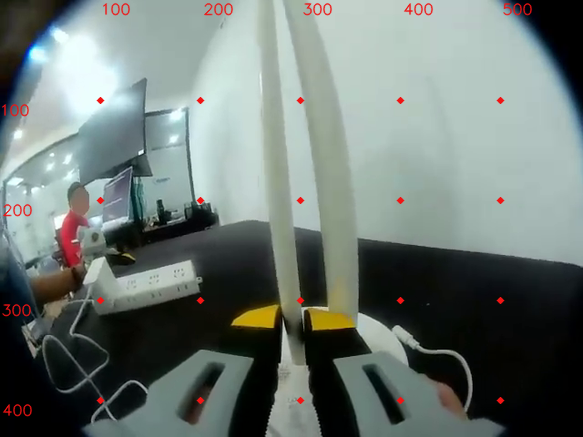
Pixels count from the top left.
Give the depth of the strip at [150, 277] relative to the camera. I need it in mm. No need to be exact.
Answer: 233
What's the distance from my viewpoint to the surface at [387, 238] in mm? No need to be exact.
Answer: 366
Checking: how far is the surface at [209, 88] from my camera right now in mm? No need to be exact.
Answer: 1235
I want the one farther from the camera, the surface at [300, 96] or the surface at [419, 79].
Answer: surface at [300, 96]
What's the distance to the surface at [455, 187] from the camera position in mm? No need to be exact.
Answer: 230
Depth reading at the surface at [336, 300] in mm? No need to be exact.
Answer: 95
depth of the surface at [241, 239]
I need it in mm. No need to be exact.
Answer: 538
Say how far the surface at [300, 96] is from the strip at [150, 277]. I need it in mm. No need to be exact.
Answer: 568
